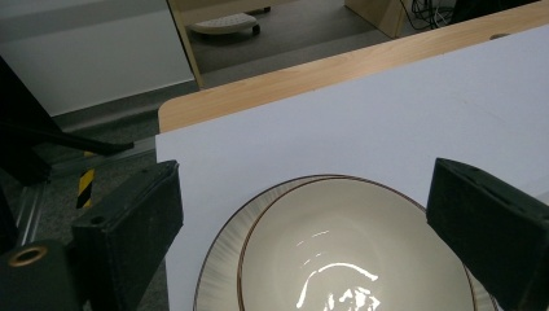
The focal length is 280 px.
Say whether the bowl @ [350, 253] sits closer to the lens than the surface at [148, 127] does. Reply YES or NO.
YES
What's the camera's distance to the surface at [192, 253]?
23.0 cm
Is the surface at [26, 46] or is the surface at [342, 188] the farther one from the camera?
the surface at [26, 46]
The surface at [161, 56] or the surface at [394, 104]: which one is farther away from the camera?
the surface at [161, 56]
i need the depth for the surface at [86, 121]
128.9 cm
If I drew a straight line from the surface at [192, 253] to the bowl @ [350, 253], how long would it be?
12.6 cm
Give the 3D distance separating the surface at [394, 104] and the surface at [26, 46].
128.6 cm
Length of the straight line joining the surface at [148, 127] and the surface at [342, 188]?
121.4 cm
